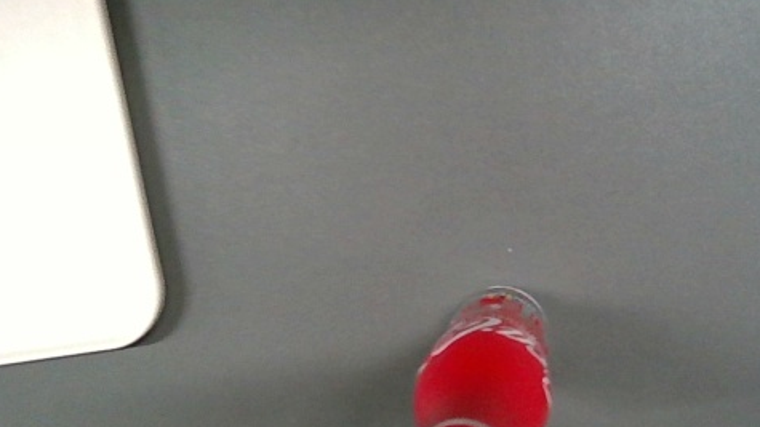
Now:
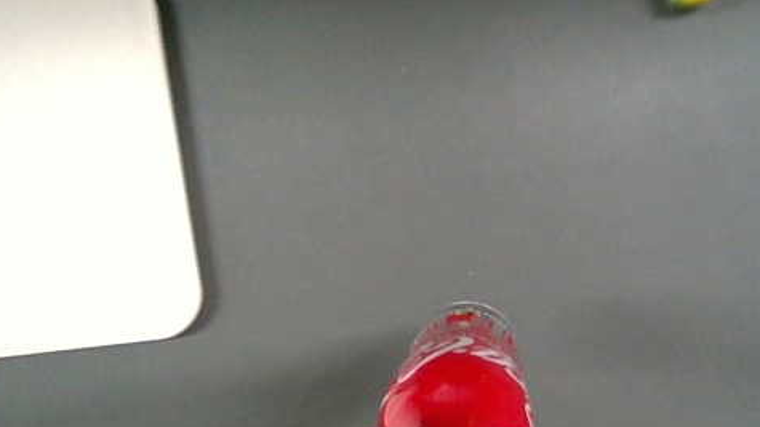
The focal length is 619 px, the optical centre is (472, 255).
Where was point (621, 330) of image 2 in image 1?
[726, 323]
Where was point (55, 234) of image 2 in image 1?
out of view
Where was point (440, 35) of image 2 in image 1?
out of view
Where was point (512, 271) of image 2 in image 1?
[567, 244]
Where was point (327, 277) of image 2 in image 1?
[318, 262]
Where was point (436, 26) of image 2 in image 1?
out of view
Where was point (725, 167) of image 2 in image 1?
out of view
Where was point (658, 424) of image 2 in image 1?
out of view
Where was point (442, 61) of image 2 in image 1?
out of view
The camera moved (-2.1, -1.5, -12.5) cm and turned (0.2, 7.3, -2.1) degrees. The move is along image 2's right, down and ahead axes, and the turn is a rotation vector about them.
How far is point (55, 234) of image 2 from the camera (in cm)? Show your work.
Match in image 1: out of view, so can't triangulate
Depth ≈ 43.9 cm
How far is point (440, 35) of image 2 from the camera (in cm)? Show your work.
Match in image 1: out of view, so can't triangulate
Depth ≈ 43.9 cm
